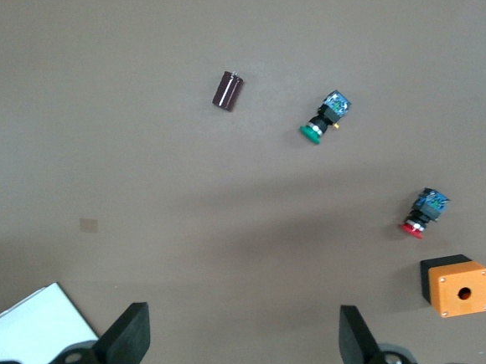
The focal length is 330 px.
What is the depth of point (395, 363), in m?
0.102
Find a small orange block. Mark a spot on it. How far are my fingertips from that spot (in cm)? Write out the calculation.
Where the fingertips would meet: pixel (247, 311), depth ≈ 16.4 cm
Small orange block: pixel (455, 282), depth ≈ 49.2 cm
Forward = object depth - fingertip depth = 49.2 - 16.4 = 32.8 cm
Right of the fingertips ≈ 29.7 cm
Down from the fingertips ≈ 7.6 cm
Distance = √(forward² + right² + down²) = √(32.8² + 29.7² + 7.6²) = 44.9 cm
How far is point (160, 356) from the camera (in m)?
0.585
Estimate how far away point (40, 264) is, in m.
0.550
